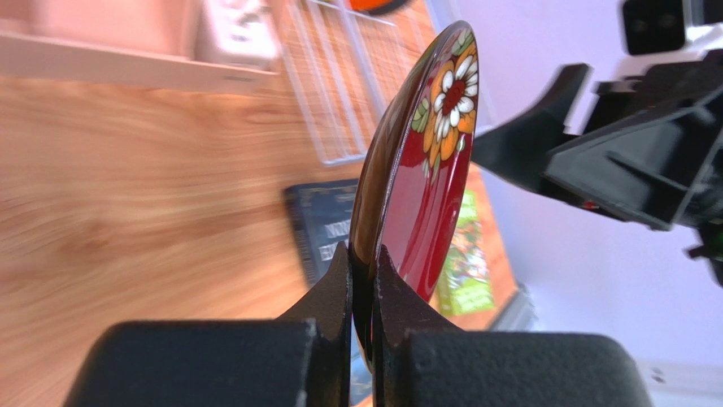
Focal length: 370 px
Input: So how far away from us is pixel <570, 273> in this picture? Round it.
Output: 76 centimetres
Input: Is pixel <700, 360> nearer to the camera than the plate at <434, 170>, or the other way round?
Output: the plate at <434, 170>
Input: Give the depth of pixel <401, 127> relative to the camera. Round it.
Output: 11 centimetres
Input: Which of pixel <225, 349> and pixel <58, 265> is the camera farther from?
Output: pixel <58, 265>
